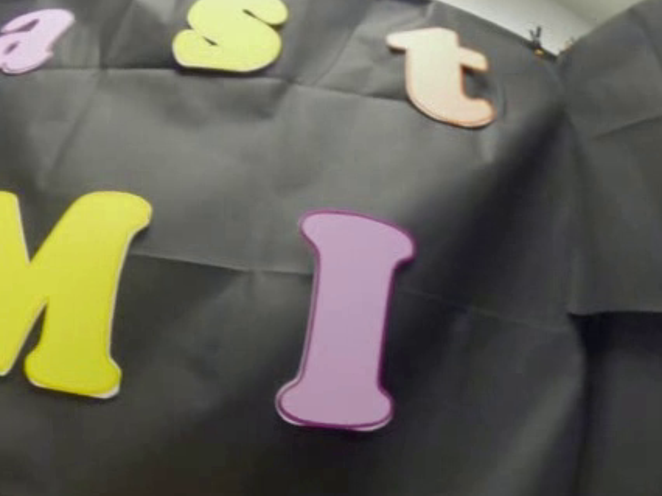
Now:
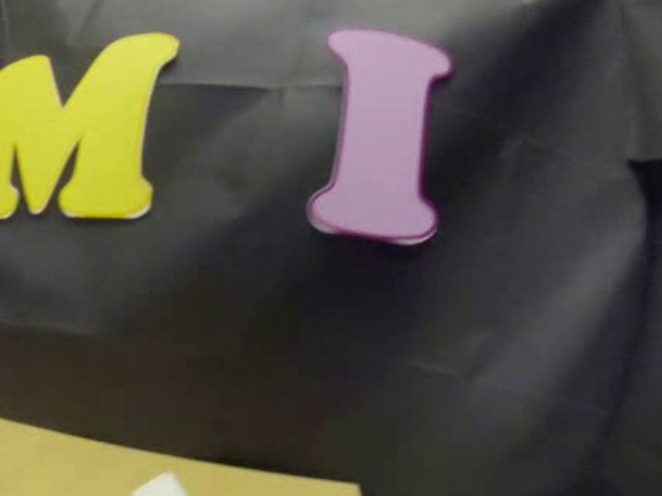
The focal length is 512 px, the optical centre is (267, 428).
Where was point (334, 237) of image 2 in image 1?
[300, 427]
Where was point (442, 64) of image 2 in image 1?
[406, 247]
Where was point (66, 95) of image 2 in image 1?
[33, 248]
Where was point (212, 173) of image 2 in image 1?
[182, 360]
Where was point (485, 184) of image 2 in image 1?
[438, 360]
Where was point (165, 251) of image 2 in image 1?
[134, 435]
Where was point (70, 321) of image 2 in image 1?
[35, 492]
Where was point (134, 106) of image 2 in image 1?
[104, 277]
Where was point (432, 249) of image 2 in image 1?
[388, 430]
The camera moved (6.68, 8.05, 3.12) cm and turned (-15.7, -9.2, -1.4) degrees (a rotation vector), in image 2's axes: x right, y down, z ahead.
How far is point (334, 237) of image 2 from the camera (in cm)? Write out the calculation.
Match in image 1: (300, 427)
Lens distortion: too large to triangulate
Depth ≈ 61.0 cm
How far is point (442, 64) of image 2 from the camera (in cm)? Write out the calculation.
Match in image 1: (406, 247)
Lens distortion: too large to triangulate
Depth ≈ 48.1 cm
